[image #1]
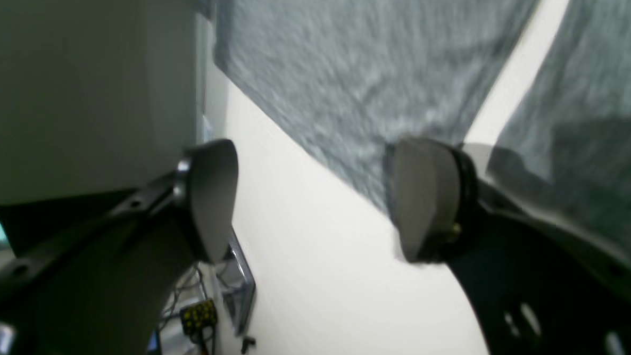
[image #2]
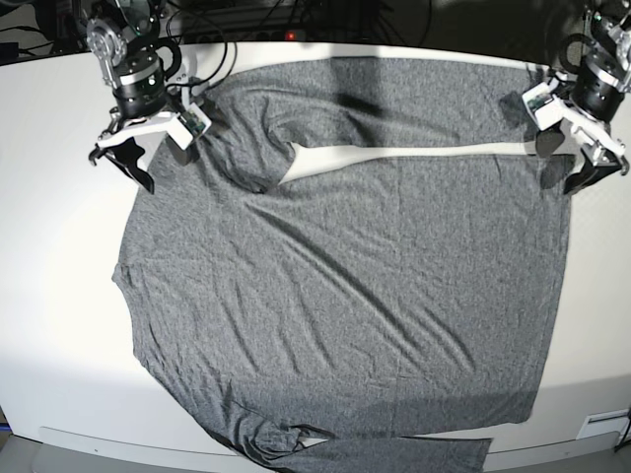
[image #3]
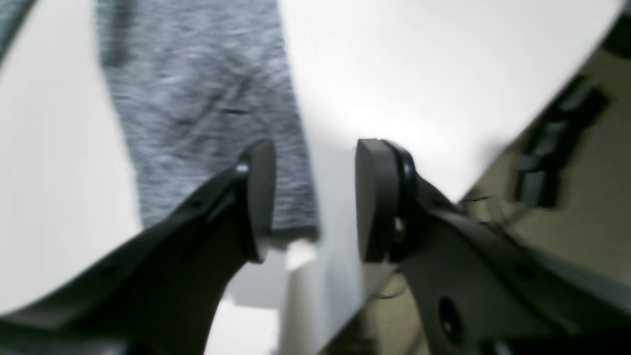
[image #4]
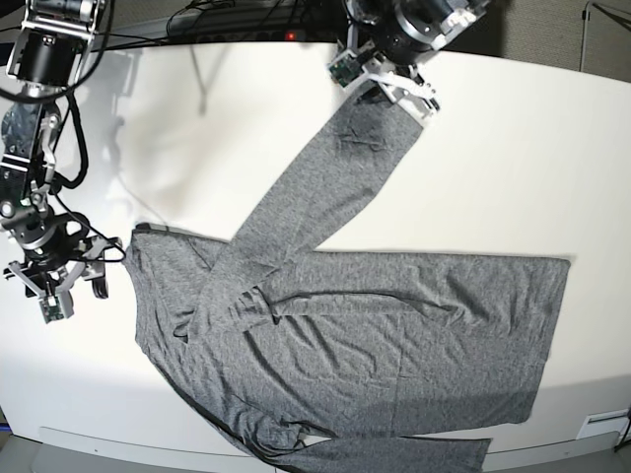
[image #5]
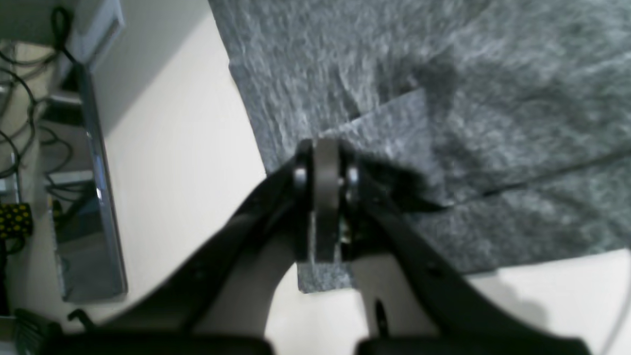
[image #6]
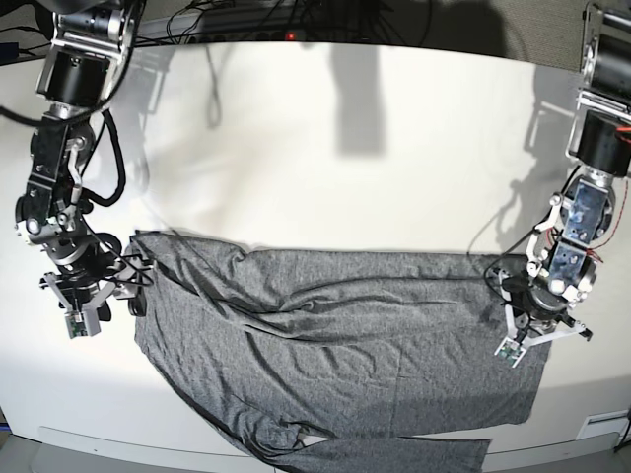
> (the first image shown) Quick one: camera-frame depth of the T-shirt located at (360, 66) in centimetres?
In camera coordinates, the T-shirt located at (360, 66) has a depth of 23.3 cm.
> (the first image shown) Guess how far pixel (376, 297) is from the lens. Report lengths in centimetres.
The estimated depth of pixel (376, 297) from the camera is 25.6 cm.
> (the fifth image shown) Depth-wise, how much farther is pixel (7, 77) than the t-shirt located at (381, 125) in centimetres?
Behind the t-shirt located at (381, 125), at a greater camera distance, sits pixel (7, 77), by 53.6 cm.
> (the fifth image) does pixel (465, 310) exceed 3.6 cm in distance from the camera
yes
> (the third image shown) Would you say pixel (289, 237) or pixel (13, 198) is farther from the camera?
For pixel (289, 237) versus pixel (13, 198), the deeper object is pixel (13, 198).
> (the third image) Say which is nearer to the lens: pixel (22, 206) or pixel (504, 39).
Weighing pixel (22, 206) against pixel (504, 39) for camera distance, the nearer is pixel (504, 39).
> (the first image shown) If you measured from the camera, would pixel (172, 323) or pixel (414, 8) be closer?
Of pixel (172, 323) and pixel (414, 8), the one in front from the camera's view is pixel (414, 8).
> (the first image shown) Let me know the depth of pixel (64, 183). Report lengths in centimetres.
The range from the camera to pixel (64, 183) is 65.7 cm.
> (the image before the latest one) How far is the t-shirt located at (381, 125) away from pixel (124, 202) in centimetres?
The actual distance between the t-shirt located at (381, 125) and pixel (124, 202) is close to 36.9 cm.
